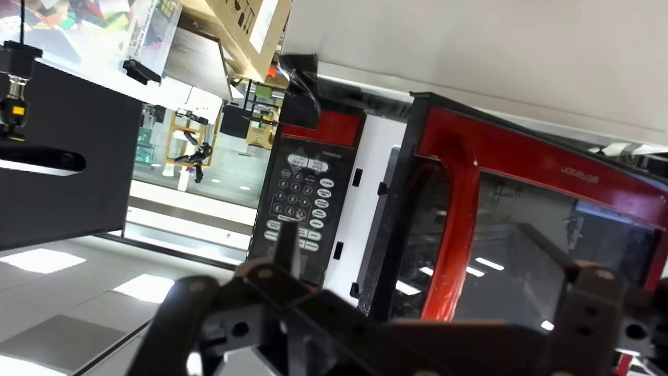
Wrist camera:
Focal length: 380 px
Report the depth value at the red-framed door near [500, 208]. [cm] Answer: 37
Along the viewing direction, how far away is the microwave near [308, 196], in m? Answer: 0.46
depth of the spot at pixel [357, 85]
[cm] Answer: 45
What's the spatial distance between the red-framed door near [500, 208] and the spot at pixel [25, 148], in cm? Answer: 54
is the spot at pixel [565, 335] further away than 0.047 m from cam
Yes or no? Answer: Yes
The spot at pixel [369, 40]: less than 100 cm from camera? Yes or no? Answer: Yes
